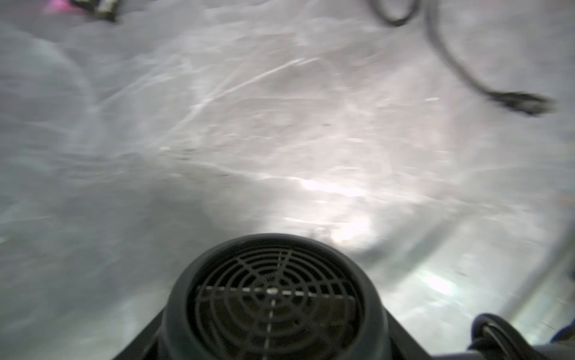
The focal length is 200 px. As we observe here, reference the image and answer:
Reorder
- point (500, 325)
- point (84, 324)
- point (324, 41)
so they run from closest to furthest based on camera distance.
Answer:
point (500, 325), point (84, 324), point (324, 41)

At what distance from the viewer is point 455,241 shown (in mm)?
203

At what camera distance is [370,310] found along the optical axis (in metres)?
0.068

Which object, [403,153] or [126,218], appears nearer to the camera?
[126,218]

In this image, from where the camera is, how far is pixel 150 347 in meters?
0.061

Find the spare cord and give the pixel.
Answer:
(448, 56)

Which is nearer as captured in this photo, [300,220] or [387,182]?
[300,220]

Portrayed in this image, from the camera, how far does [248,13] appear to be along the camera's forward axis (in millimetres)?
162

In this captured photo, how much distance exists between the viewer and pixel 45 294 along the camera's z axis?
0.124 metres

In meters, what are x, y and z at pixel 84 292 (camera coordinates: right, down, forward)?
(-0.125, 0.067, 0.129)

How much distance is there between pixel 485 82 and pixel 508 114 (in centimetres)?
4.6

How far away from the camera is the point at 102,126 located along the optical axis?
0.135 metres

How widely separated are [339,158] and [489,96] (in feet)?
0.658

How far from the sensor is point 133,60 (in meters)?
0.141

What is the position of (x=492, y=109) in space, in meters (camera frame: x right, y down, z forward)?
(0.240, -0.075, 0.224)

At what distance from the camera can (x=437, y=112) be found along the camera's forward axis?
0.205 m

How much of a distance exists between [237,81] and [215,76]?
1.6 cm

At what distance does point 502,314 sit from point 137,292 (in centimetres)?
34.9
